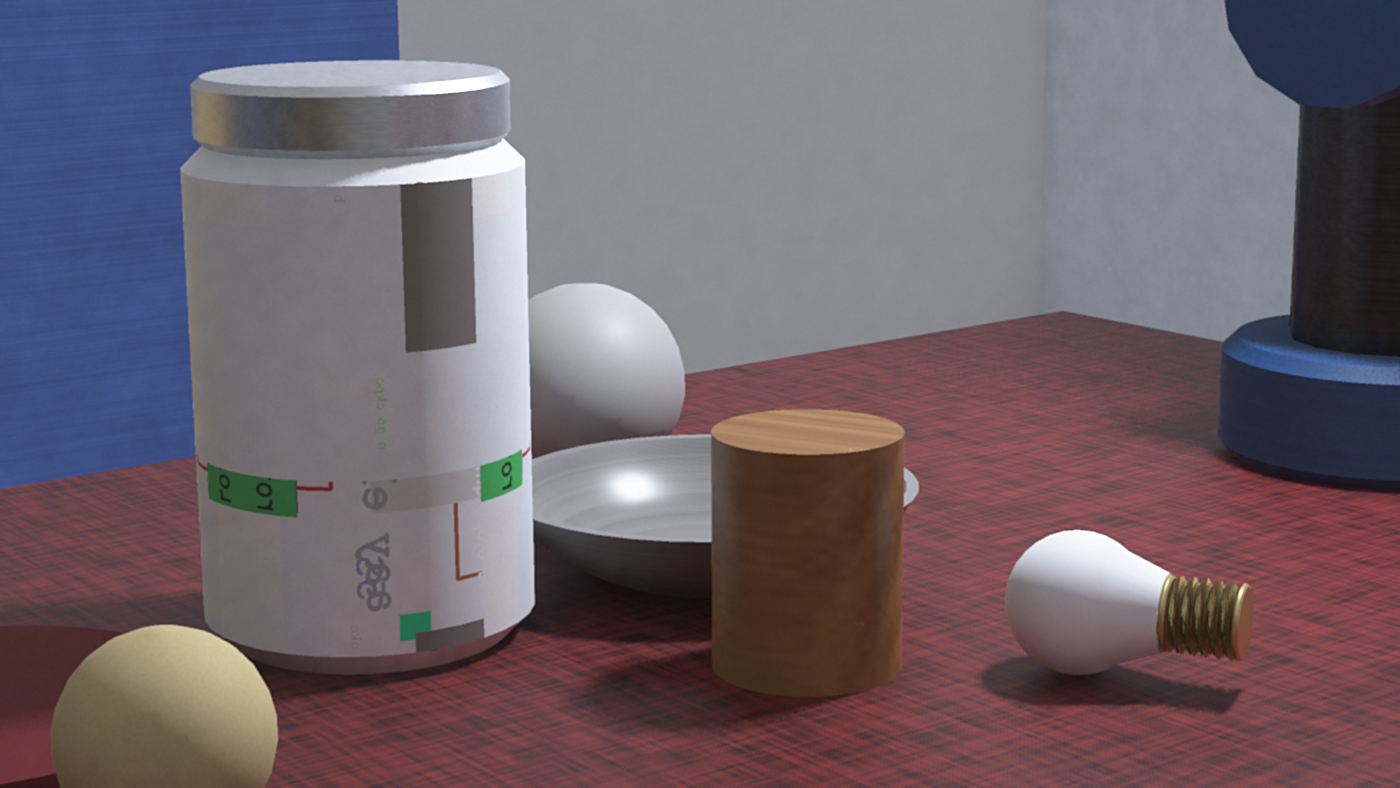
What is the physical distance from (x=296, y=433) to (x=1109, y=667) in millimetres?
180

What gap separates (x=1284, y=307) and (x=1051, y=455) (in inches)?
144.99

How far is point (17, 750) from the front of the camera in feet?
1.549

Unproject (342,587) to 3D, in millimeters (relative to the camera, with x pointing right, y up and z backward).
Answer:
(-76, -41, -516)

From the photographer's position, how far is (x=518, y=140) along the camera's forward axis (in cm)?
410.0

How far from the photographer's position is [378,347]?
506 mm

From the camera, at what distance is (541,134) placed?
4.122 metres

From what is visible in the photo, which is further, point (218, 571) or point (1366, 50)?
point (1366, 50)

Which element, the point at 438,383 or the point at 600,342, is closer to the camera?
the point at 438,383

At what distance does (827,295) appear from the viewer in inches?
178.07

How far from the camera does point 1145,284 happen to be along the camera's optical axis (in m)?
4.561

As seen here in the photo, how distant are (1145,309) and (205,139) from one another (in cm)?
416.6

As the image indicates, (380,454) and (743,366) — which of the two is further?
(743,366)

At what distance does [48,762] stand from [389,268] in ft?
0.396

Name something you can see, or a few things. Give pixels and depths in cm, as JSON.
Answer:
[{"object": "jar", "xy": [359, 362], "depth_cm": 50.6}, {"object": "cylinder", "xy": [807, 551], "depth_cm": 50.4}]

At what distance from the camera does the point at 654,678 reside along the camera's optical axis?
523 mm

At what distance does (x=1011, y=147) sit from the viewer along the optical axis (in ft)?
15.445

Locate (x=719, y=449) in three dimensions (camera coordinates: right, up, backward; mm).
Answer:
(4, -12, -512)
